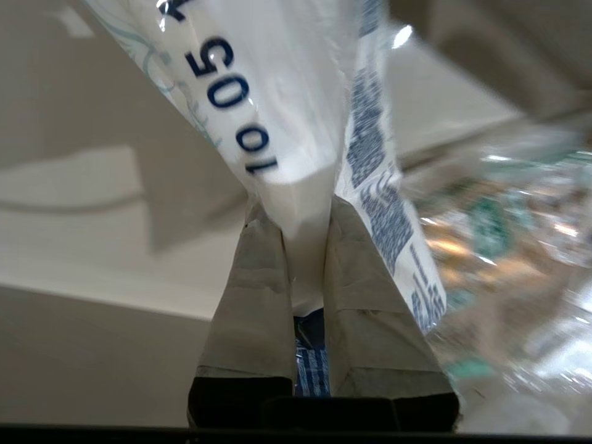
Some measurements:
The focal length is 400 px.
From where the picture was taken, the surface at (x=187, y=329) is about 300 mm away.
The surface at (x=462, y=159) and the surface at (x=483, y=152) sit about 16 mm from each other.
The depth offset of the surface at (x=462, y=159) relative to the surface at (x=12, y=97) is 97 mm.
As the crow flies, the surface at (x=170, y=243) to the surface at (x=12, y=97) is 123 mm.
